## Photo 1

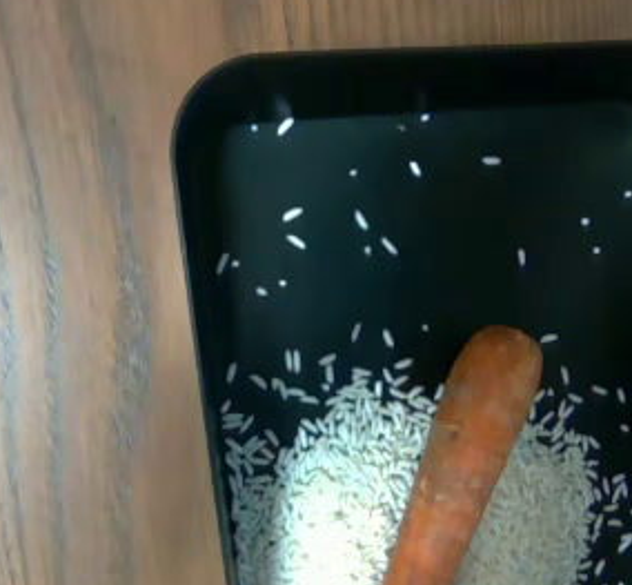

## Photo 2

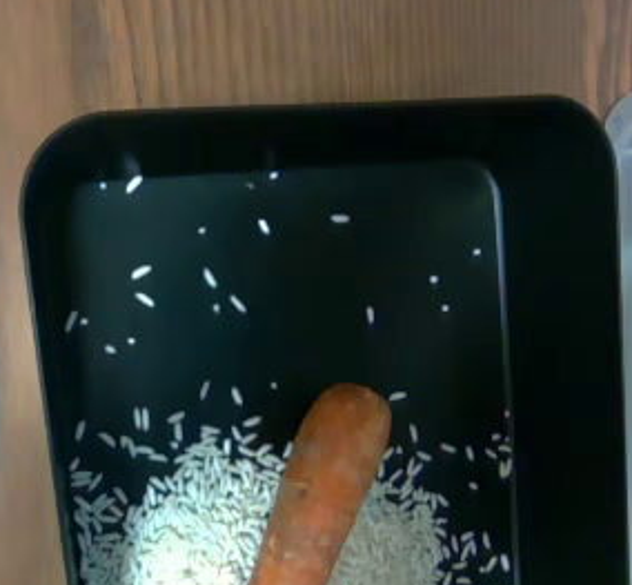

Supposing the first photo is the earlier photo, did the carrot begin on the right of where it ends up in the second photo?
yes

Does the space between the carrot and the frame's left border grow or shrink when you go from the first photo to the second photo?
shrink

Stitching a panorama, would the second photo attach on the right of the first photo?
yes

